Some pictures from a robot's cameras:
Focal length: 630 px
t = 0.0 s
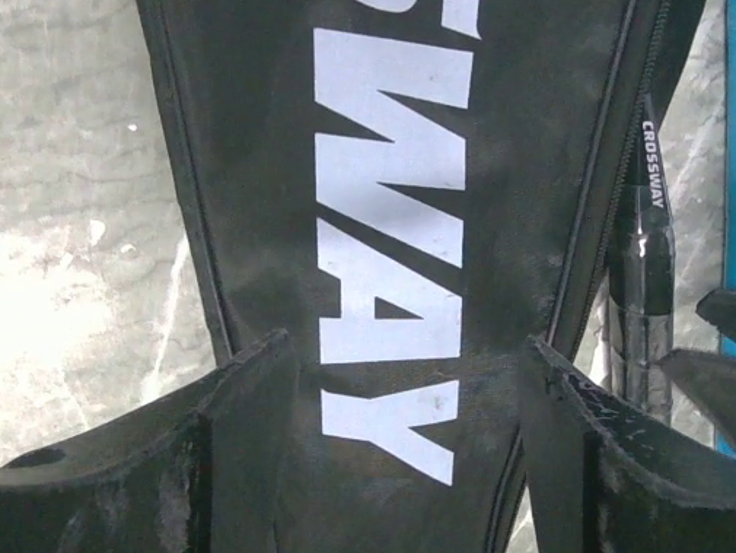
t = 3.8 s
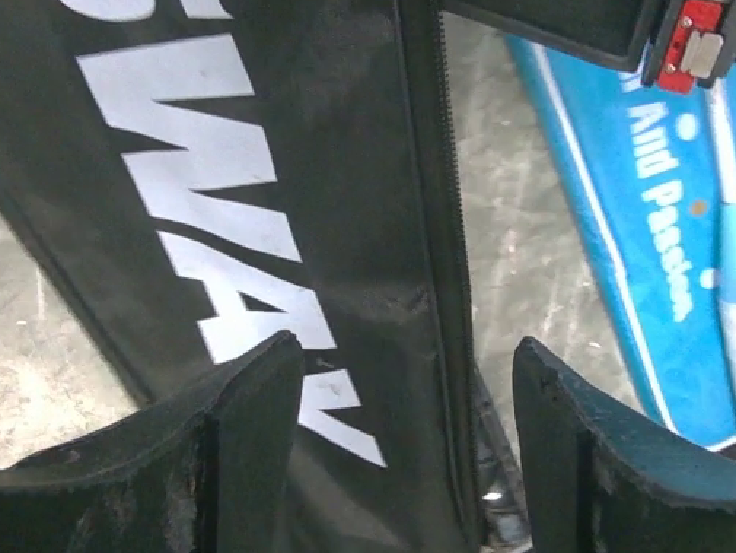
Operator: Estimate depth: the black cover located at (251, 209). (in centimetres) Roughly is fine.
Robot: ~22 cm
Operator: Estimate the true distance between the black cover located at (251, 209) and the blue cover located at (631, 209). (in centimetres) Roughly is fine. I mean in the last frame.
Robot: ~16 cm
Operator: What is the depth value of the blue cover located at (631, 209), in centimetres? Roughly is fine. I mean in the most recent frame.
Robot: ~27 cm
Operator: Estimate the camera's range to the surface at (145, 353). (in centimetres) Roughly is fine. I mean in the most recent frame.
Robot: ~23 cm
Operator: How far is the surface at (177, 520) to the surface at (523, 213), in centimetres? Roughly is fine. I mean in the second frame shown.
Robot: ~22 cm
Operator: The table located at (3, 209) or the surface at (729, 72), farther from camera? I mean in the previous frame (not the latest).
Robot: The surface at (729, 72)
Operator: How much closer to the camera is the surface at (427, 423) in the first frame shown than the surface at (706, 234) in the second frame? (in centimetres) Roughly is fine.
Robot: 6 cm
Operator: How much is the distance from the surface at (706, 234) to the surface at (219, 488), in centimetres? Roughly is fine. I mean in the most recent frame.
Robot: ~26 cm
